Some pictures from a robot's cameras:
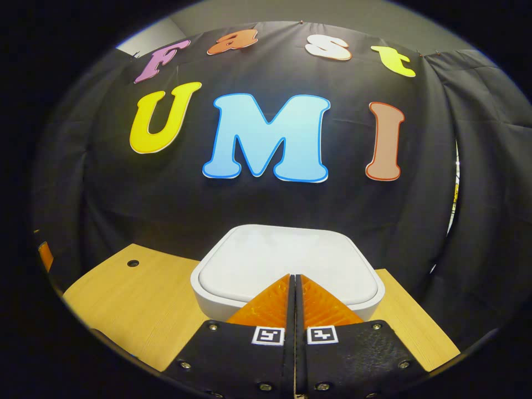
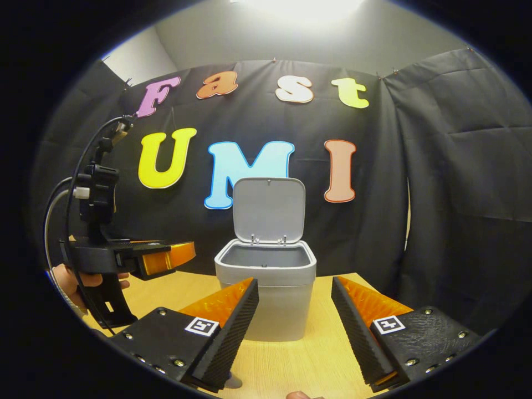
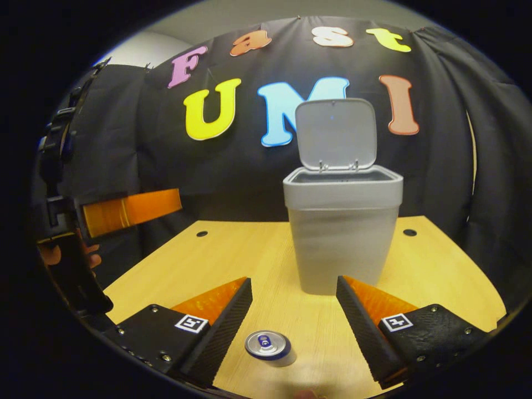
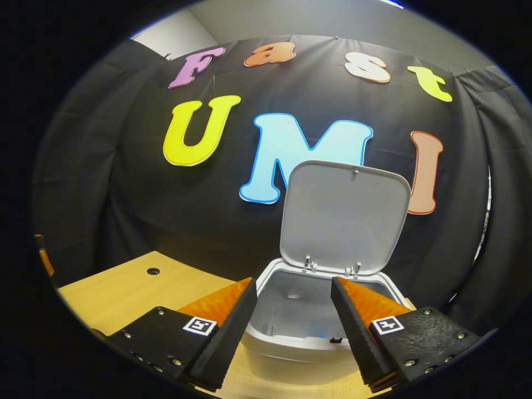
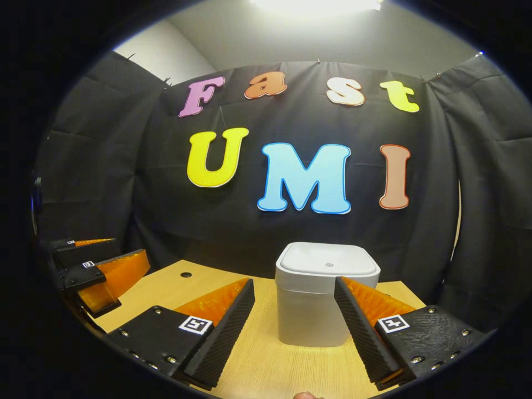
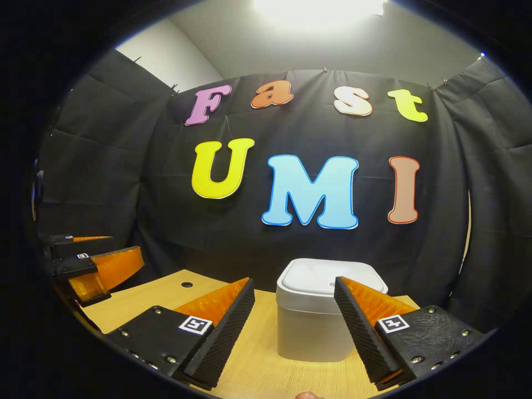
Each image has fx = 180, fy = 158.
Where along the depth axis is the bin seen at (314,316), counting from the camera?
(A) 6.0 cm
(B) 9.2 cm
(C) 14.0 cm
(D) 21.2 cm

(D)

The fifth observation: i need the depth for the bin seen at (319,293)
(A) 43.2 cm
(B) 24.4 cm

(B)

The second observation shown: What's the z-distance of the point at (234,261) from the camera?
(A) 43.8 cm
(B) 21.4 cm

(A)

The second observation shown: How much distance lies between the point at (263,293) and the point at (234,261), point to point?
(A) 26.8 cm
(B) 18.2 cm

(B)

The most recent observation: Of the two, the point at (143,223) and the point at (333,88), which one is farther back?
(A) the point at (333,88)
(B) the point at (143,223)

(B)

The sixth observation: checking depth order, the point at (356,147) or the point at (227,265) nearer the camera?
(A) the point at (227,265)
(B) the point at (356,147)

(B)

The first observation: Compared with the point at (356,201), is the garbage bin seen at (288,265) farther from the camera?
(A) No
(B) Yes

(A)

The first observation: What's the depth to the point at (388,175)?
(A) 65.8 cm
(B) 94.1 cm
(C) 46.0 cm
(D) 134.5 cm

(C)

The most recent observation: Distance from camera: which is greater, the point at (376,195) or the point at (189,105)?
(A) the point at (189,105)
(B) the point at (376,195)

(A)

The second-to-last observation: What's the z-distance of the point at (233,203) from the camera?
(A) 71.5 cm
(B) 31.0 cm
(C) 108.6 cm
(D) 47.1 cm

(A)

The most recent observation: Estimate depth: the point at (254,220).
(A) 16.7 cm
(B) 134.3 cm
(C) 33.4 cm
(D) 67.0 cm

(D)

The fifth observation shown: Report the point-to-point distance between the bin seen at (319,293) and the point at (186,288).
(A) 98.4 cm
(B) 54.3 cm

(B)

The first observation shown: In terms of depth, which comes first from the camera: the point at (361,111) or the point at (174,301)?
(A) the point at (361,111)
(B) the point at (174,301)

(B)

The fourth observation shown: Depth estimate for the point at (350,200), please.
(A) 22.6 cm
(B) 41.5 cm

(A)

